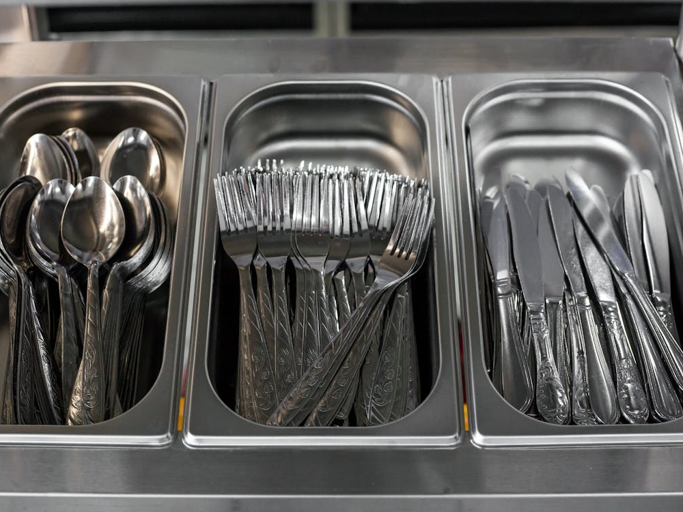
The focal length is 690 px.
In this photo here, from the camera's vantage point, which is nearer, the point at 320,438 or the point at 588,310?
the point at 320,438

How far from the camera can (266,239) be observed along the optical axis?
2.36ft

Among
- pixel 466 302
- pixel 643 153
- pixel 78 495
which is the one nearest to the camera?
pixel 78 495

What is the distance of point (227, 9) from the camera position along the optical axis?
1.11 m

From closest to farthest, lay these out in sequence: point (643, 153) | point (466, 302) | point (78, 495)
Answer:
point (78, 495)
point (466, 302)
point (643, 153)

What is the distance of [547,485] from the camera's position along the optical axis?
574 mm

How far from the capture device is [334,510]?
57 centimetres

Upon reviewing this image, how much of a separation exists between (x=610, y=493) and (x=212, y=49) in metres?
0.66

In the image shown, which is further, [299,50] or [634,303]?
[299,50]

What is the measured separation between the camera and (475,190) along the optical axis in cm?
77

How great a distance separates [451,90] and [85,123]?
0.45 m

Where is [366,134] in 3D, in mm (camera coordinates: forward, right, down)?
(878, 31, -153)

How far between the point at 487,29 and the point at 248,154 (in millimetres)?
532

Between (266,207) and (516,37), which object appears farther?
(516,37)

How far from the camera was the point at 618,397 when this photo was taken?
640mm

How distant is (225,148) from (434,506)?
0.44 m

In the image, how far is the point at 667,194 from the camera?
30.3 inches

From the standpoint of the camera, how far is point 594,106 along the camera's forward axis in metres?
0.85

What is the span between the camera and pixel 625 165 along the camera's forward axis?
86 centimetres

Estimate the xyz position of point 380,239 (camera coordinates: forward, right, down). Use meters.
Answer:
(0.72, 0.04, -0.02)

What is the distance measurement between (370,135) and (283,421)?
41 centimetres

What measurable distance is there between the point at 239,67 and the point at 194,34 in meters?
0.32

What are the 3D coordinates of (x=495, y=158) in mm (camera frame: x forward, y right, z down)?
(871, 193, -122)
